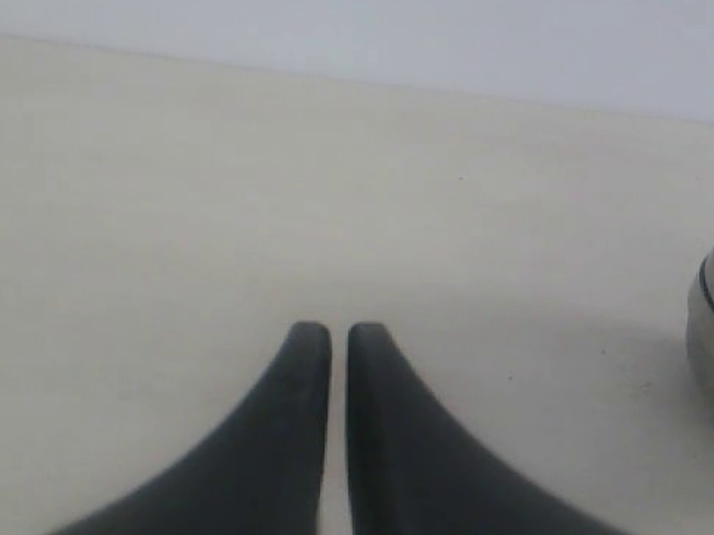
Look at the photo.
Tell me the distance from the camera to point (269, 462). In cm, please. No need to be exact.
Answer:
8 cm.
How far from the camera would you say point (49, 140) is (cm)? No need to be exact.
Answer:
52 cm.
How much greater is the camera distance to point (34, 50) than to point (702, 501) (cm)? No need to be exact.
Answer:
30 cm.
What distance is point (130, 503) from the camera at (cm)? No need to be exact.
Answer:
6 cm.
Given point (211, 158) and point (542, 372), return the one closer to the camera.
Answer:
Point (542, 372).
